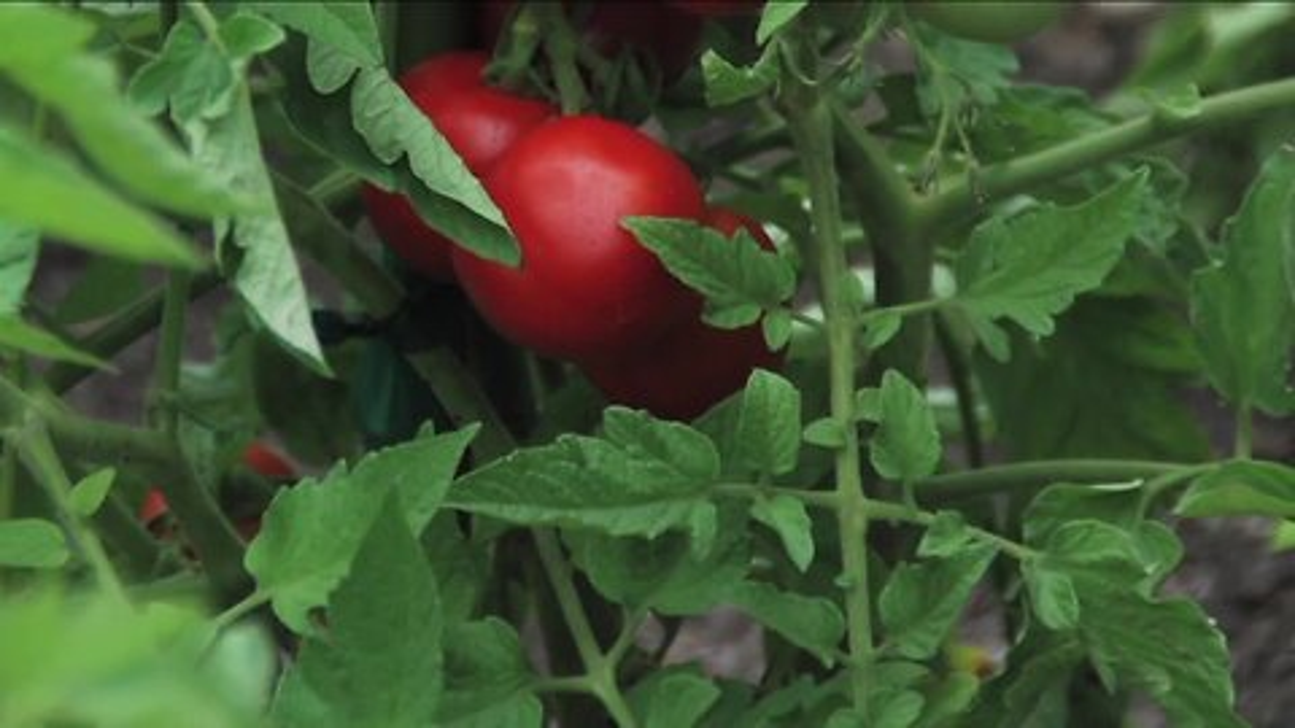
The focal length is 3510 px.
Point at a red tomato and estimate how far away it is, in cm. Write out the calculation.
Position in the image: (584, 241)
Edges: (554, 354), (613, 122)
Size in pixels = √((613 - 554)² + (354 - 122)²) = 239 px
True size ≈ 7.0 cm
Distance from the camera = focal length × true size / size in pixels = 3510 × 7.0 / 239 = 102.8 cm
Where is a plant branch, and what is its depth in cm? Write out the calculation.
Position in the image: (843, 346)
Edges: (805, 28), (864, 713)
Size in pixels = √((864 - 805)² + (713 - 28)²) = 688 px
True size ≈ 19.9 cm
Distance from the camera = focal length × true size / size in pixels = 3510 × 19.9 / 688 = 101.5 cm
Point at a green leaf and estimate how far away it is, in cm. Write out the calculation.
Position in the image: (260, 233)
Edges: (222, 117), (317, 370)
Size in pixels = √((317 - 222)² + (370 - 117)²) = 270 px
True size ≈ 6.4 cm
Distance from the camera = focal length × true size / size in pixels = 3510 × 6.4 / 270 = 83.2 cm
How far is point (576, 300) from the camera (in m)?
1.018
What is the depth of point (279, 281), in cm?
83.3
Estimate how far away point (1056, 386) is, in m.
1.291
